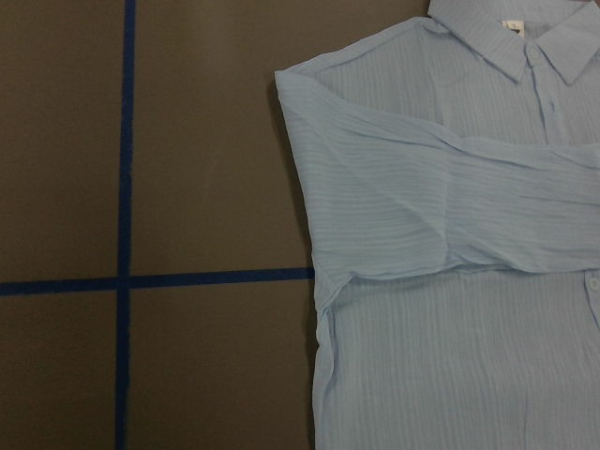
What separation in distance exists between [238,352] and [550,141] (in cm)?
37.0

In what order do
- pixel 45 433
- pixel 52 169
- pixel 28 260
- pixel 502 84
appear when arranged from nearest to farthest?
1. pixel 45 433
2. pixel 28 260
3. pixel 52 169
4. pixel 502 84

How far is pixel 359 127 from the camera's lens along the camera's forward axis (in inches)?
16.19

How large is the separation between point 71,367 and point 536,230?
40.8cm

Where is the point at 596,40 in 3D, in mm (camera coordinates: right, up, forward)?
(332, 210, 485)

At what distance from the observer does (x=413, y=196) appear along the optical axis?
1.305 ft

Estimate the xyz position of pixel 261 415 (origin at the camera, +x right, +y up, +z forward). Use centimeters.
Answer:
(-2.9, -13.9, 32.3)

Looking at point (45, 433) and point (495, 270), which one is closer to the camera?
point (45, 433)

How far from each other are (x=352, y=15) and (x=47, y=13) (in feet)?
0.953

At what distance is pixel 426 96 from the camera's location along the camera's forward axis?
43.5 centimetres

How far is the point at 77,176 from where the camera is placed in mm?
354

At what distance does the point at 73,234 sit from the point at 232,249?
123 millimetres

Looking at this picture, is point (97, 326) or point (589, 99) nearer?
point (97, 326)

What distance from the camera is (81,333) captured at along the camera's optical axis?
1.049ft

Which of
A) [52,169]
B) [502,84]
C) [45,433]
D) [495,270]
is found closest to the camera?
[45,433]

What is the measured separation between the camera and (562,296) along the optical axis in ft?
1.279

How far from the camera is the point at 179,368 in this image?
1.062 ft

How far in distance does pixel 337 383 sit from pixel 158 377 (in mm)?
134

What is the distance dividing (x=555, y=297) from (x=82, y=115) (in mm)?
442

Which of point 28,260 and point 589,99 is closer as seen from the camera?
point 28,260

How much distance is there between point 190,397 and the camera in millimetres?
319

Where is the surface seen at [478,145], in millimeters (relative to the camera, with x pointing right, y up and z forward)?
(174, 80, 426)

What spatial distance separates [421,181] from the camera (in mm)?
403
